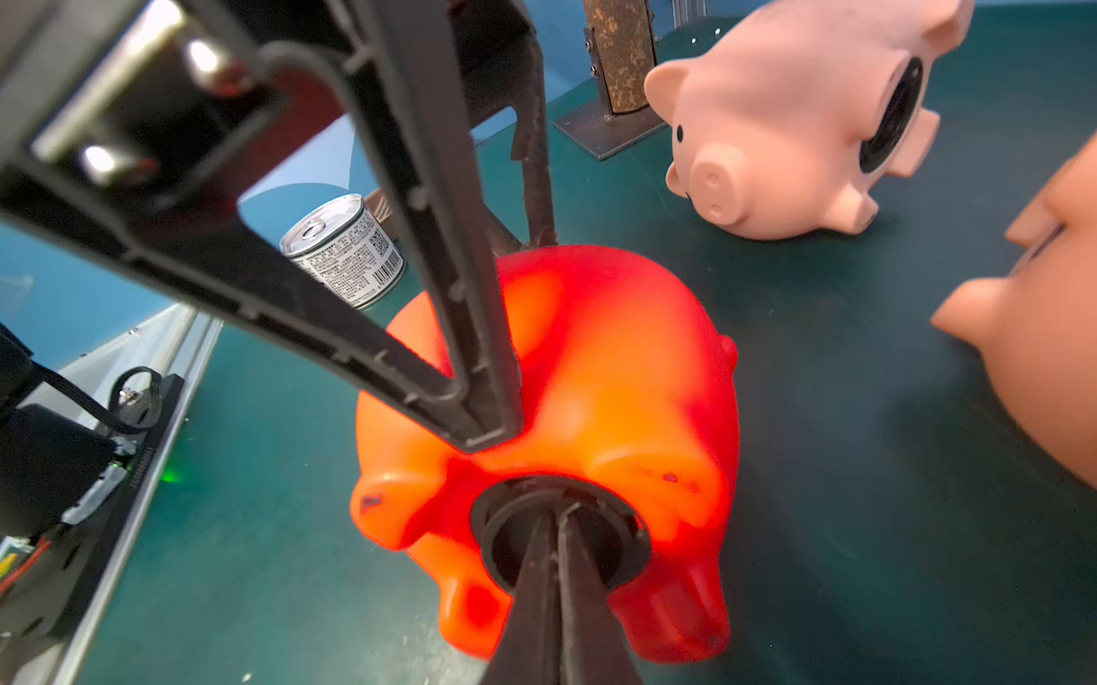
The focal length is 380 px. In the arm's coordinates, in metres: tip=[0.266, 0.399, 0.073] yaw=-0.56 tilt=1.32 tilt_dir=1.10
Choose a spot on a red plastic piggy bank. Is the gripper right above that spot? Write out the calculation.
Red plastic piggy bank: at (623, 367)
Where the gripper would land: (550, 540)
Offset right in the image ~ 0.027 m
Offset up in the image ~ 0.017 m
Image right, in the arm's axes = (cos(yaw), sin(yaw)) = (cos(-0.56), sin(-0.56)) = (0.847, -0.531)
Image up, in the arm's axes = (-sin(yaw), cos(yaw)) = (0.531, 0.847)
Move = offset right * image right + offset up * image up = 0.027 * (0.847, -0.531) + 0.017 * (0.531, 0.847) = (0.032, 0.000) m
Goal = tip + move = (0.266, 0.399) + (0.032, 0.000) = (0.298, 0.399) m
Distance to move = sqrt(0.032**2 + 0.000**2) = 0.032 m
Lined up (within 0.02 m)? 0.032 >= 0.02, so no
